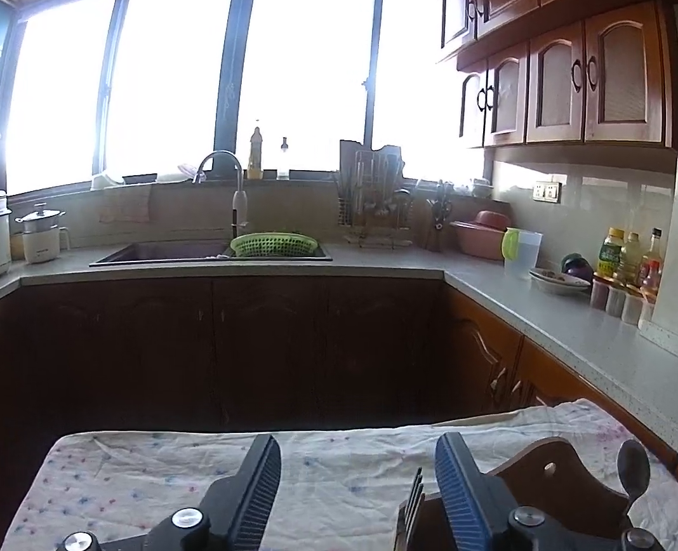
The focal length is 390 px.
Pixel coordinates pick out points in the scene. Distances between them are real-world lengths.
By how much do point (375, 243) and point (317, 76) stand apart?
0.908 meters

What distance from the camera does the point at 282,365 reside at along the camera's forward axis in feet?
4.289

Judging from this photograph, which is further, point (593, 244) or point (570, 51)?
point (593, 244)

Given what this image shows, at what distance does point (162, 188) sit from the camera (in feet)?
5.505

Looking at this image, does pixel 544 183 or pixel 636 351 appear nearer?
pixel 636 351

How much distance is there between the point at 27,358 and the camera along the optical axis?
113.5 cm

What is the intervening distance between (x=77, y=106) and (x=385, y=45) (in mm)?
1644

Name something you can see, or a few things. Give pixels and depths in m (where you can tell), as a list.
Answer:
- floral cloth (200,480)
- metal spoon (633,470)
- fork (412,505)
- green basket (273,245): 1.362 m
- sink (212,254)

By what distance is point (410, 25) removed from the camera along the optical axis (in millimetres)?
1836

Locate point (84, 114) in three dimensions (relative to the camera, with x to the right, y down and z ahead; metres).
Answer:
(-1.325, -0.914, 1.643)

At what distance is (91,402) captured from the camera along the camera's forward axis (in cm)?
122.0

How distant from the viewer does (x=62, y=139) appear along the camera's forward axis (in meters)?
1.643

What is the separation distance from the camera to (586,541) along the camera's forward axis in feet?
0.188

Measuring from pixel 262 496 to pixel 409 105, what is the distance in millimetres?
2116

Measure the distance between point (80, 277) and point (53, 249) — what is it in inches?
17.54

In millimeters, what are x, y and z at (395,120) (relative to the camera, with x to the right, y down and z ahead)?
(280, -815, 1935)

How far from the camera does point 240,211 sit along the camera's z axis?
1653 mm

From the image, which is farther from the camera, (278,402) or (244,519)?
(278,402)
